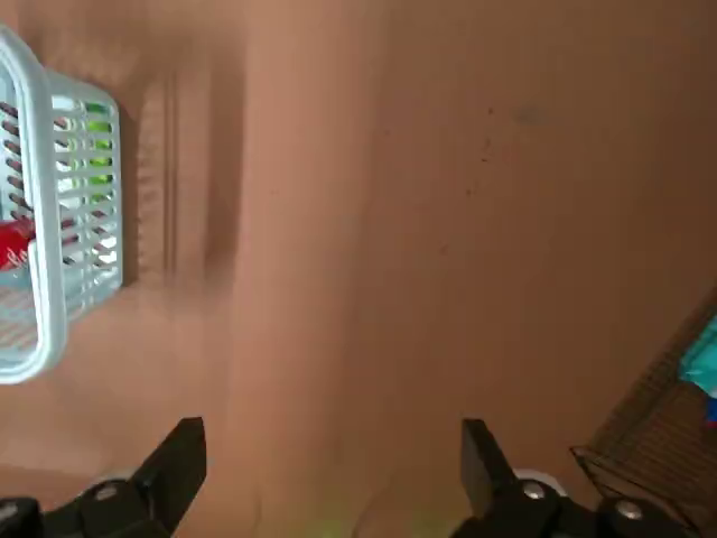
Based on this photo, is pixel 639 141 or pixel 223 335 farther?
pixel 223 335

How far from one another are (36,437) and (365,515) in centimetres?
51.1

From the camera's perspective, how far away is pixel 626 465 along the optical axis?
0.616m

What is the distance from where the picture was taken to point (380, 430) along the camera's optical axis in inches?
24.38

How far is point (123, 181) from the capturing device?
538mm

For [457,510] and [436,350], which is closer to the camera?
[436,350]

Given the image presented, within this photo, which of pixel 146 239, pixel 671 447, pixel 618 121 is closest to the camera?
pixel 618 121

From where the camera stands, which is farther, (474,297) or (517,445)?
(517,445)

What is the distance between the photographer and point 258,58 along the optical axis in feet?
1.619

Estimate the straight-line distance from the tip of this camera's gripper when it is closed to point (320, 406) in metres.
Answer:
0.479

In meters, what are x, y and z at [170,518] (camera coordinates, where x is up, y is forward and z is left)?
(-0.066, 0.115, 0.051)

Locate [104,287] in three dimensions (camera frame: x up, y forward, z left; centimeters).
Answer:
(-2.0, 52.6, 31.2)

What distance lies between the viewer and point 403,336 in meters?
0.578

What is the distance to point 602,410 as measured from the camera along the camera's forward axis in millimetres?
595

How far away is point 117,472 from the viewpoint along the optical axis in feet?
2.161

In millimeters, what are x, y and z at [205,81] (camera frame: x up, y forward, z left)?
(221, 502, 180)

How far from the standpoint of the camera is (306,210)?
1.765ft

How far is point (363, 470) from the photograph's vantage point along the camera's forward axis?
2.093ft

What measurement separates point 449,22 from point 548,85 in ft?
0.432

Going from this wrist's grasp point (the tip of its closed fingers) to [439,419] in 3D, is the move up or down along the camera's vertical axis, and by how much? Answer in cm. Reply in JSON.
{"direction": "down", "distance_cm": 15.5}

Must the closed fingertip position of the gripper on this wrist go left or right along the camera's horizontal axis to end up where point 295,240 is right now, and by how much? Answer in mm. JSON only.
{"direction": "left", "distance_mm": 74}

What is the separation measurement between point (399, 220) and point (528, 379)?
0.281 meters

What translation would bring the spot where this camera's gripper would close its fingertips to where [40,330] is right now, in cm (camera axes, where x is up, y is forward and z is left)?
(0.0, 24.4, 28.8)

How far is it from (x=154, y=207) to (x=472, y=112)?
406 mm

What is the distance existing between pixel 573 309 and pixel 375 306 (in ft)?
0.836

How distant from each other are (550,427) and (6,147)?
2.620 ft

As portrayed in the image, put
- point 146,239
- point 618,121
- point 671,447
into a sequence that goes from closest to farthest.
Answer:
point 618,121 < point 146,239 < point 671,447
